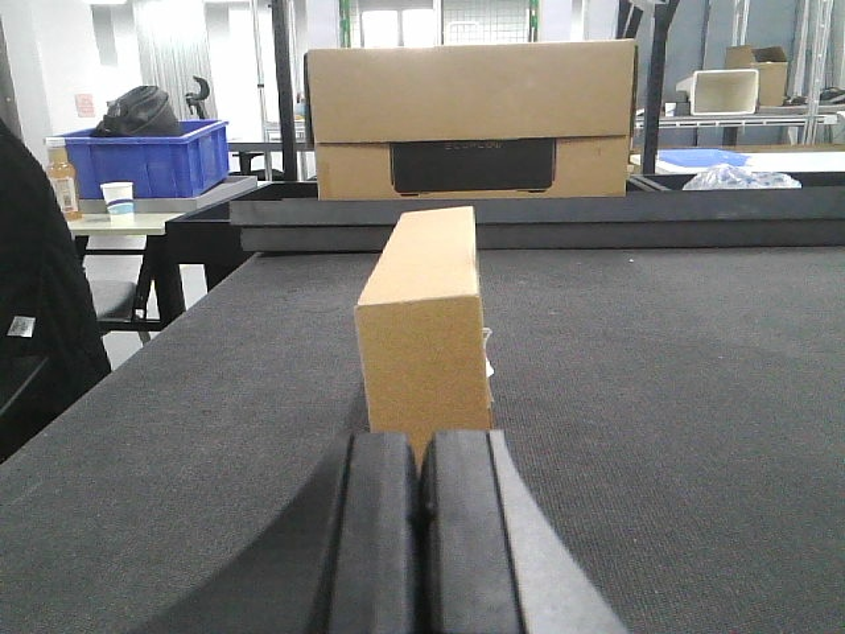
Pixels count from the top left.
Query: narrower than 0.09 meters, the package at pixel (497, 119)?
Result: No
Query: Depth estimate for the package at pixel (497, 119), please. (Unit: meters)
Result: Roughly 0.939 meters from the viewpoint.
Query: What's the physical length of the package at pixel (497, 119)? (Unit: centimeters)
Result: Roughly 45.6 centimeters.
